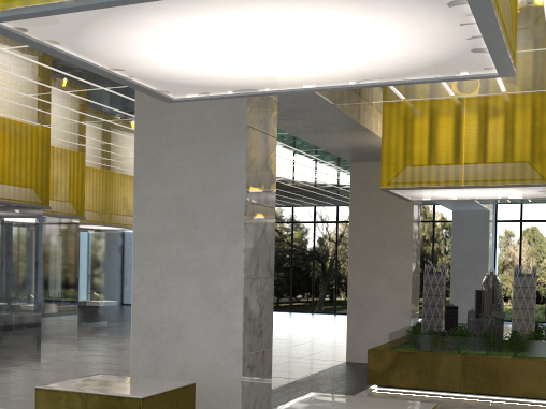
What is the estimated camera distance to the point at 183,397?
10374 millimetres

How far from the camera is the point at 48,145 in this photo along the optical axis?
73.9 ft

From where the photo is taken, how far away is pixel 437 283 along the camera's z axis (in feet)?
72.5

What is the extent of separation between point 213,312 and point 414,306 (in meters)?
14.3

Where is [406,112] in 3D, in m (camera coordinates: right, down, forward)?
(2.55, -1.81, 19.86)

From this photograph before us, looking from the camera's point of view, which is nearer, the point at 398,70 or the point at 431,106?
the point at 398,70

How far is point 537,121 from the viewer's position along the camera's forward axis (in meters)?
19.2

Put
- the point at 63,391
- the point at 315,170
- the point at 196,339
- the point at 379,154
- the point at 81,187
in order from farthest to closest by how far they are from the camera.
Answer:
the point at 315,170
the point at 81,187
the point at 379,154
the point at 196,339
the point at 63,391

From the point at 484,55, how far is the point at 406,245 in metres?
18.2

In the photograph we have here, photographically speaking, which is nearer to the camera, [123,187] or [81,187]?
[81,187]

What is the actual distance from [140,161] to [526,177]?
355 inches

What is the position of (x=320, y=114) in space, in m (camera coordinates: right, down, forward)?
(0.82, -1.65, 17.92)

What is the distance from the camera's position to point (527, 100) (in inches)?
759

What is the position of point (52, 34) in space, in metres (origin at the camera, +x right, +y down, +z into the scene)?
(-1.55, -1.22, 6.49)

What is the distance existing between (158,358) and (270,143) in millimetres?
3416

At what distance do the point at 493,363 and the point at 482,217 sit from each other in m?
28.5

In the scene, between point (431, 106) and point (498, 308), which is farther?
point (498, 308)

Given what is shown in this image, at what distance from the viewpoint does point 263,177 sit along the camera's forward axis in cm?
1313

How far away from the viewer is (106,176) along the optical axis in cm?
3262

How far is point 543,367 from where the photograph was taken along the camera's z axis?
1916 cm

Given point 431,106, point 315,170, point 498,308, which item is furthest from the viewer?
point 315,170

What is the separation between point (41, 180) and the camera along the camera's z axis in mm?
22139

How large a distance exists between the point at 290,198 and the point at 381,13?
40.3 metres
